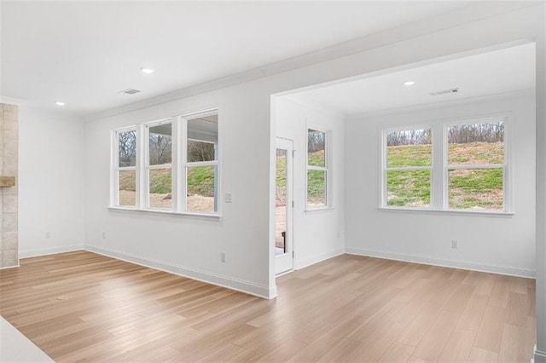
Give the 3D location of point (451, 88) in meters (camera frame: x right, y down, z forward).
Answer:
(2.50, -1.31, 4.71)

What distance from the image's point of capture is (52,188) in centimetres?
642

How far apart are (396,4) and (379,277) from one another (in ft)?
11.9

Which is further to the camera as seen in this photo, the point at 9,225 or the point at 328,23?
the point at 9,225

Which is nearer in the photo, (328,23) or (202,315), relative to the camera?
(328,23)

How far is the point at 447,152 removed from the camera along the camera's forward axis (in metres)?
5.59

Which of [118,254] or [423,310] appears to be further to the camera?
[118,254]

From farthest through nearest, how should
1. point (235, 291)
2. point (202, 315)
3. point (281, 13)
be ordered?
point (235, 291), point (202, 315), point (281, 13)

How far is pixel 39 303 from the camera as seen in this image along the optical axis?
374 centimetres

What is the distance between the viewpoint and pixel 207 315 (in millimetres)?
3406

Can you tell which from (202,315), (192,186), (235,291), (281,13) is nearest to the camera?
(281,13)

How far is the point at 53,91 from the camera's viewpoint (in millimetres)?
4926

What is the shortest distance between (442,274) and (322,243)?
194 cm

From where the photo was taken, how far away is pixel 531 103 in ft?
16.0

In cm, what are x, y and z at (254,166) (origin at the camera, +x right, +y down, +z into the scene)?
(-22, -18, 411)

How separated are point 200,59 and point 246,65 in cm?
52

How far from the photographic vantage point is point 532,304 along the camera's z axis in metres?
3.72

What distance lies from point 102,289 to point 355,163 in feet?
15.4

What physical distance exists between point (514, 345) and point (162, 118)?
5.04 meters

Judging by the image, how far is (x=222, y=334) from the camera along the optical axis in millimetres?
2975

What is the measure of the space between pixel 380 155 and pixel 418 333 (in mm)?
3769

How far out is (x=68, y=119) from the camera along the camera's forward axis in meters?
6.63

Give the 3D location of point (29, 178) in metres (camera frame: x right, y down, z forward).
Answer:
(-4.43, -0.05, 6.13)
